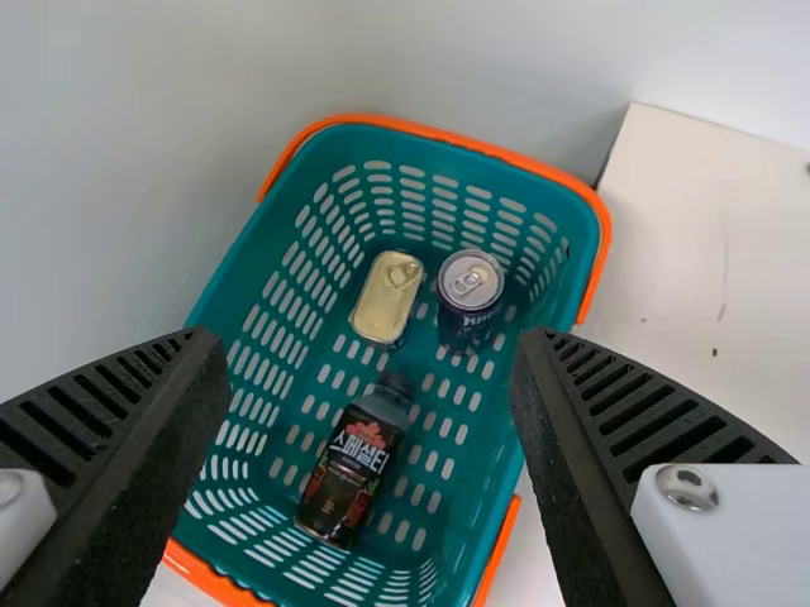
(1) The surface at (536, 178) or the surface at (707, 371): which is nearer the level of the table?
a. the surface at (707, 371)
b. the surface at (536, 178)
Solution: a
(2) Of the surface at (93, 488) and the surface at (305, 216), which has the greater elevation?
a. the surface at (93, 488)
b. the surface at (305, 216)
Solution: a
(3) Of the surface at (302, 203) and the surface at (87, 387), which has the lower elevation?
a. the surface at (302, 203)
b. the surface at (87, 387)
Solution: a
